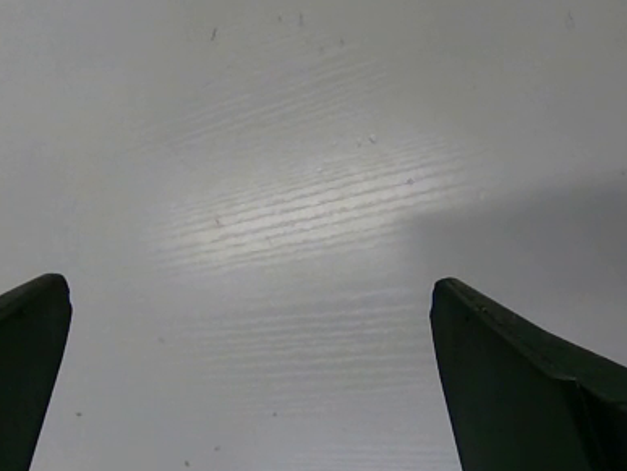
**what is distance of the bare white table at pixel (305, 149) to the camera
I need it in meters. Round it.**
Around 0.30 m.

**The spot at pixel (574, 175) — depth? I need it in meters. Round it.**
The spot at pixel (574, 175) sits about 0.26 m away.

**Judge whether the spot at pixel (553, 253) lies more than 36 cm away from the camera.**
No.

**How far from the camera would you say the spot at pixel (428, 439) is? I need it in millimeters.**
About 288 mm.

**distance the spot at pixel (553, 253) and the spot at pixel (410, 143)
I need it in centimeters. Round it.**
Somewhere around 7 cm.

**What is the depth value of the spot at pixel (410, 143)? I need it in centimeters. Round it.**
Close to 28 cm.

